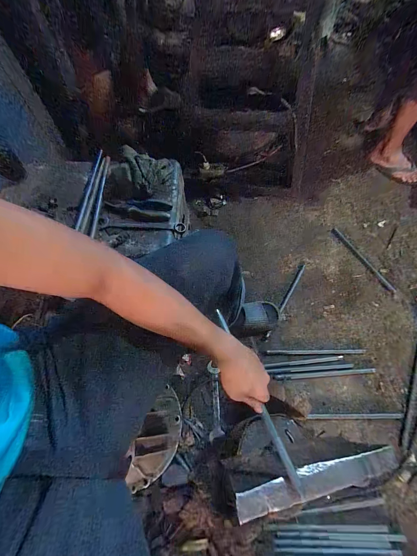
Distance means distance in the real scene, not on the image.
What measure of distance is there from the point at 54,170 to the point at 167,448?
0.823 meters

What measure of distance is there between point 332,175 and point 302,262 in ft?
1.564

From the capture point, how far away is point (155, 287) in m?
0.355

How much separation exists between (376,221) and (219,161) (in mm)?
725

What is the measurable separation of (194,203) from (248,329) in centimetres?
58.5

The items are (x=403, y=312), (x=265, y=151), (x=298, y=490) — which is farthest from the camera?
(x=265, y=151)

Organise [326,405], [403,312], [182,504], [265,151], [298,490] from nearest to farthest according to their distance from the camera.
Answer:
[298,490] → [182,504] → [326,405] → [403,312] → [265,151]

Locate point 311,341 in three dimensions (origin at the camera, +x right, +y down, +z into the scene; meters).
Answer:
(0.357, 0.222, 0.856)

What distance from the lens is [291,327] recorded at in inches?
34.18

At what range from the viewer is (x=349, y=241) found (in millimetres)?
1019

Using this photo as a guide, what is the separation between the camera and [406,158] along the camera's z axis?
3.654ft

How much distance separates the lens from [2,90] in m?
0.560

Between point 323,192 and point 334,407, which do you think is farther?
point 323,192

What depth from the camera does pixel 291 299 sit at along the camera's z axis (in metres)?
0.913

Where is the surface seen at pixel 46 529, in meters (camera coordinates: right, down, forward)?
(-0.211, 0.328, 0.321)

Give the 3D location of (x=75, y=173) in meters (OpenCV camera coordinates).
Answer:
(-0.365, -0.287, 0.675)

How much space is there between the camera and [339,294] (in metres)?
0.935

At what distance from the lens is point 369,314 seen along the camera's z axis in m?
0.905

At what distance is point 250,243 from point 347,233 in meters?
0.410

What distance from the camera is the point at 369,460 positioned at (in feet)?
1.454

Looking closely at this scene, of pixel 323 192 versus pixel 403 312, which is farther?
pixel 323 192

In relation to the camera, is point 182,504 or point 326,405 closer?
point 182,504

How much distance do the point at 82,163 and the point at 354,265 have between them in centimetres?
102.4
